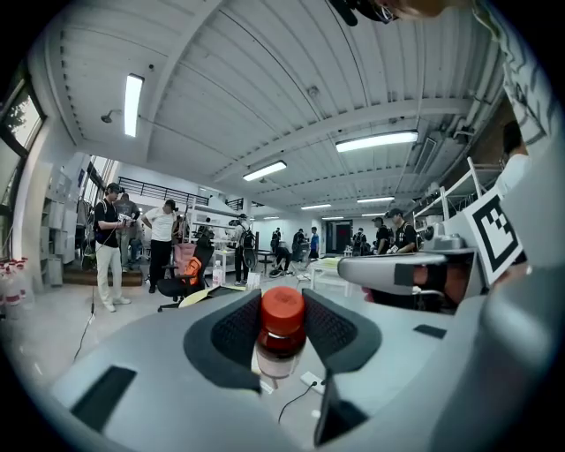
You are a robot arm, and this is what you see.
(1) Which one is more distant from the lens: point column 377, row 180 or point column 384, row 148?
[1] point column 377, row 180
[2] point column 384, row 148
Solution: [1]
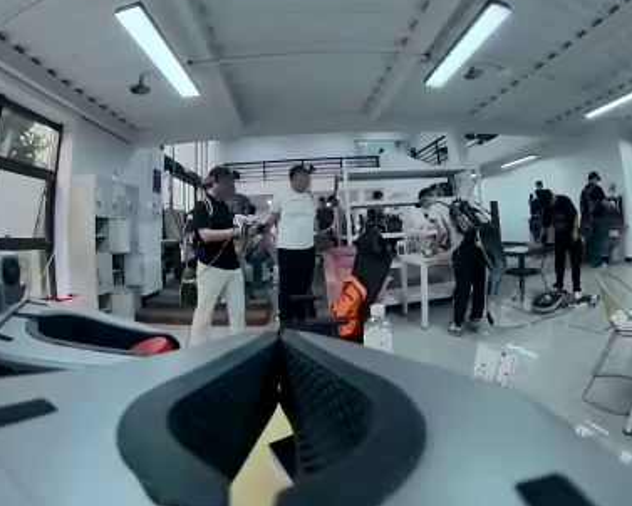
(2) Which one is more distant from the lens: point column 186, row 171 or point column 287, row 238?
[1] point column 287, row 238
[2] point column 186, row 171
Solution: [2]
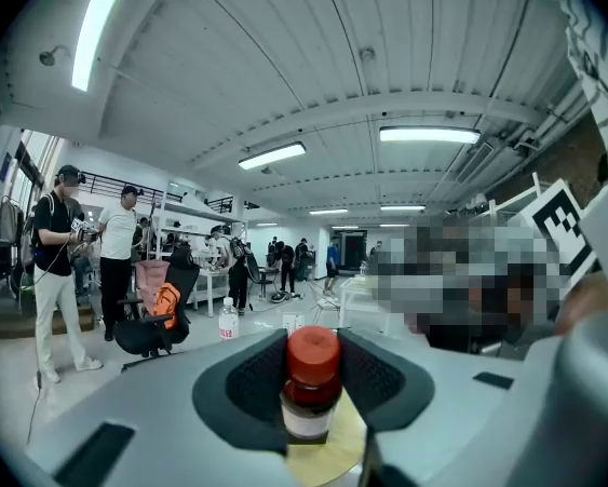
(3) Which one is more distant from the lens: point column 393, row 154 or point column 349, row 163?
[1] point column 393, row 154
[2] point column 349, row 163
Solution: [2]
